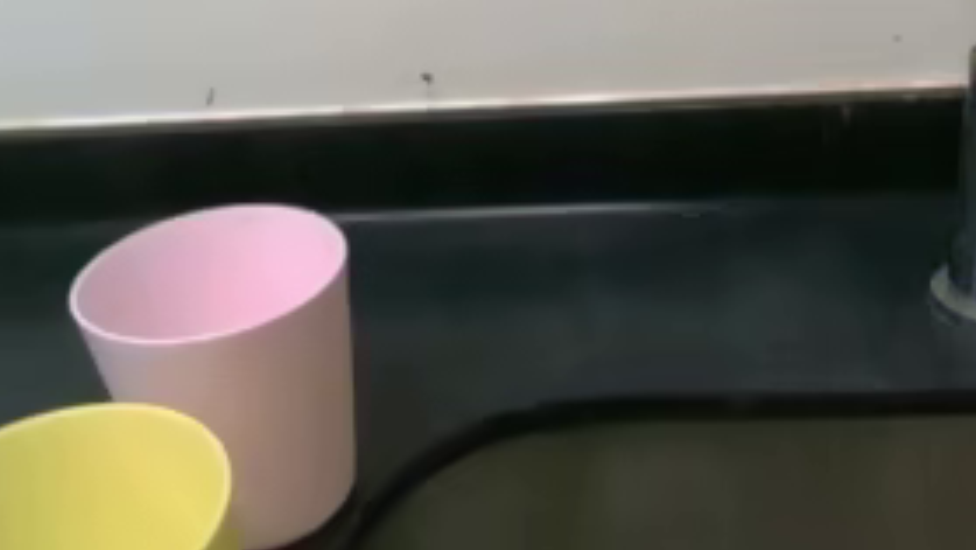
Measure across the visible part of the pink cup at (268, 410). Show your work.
Actual span ≈ 10.1 cm
Endpoints: (181, 215), (320, 525)
Span in pixels = √((320 − 181)² + (525 − 215)²) = 340 px
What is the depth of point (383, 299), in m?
0.46
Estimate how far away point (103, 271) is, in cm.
32.7
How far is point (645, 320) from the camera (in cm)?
42.9
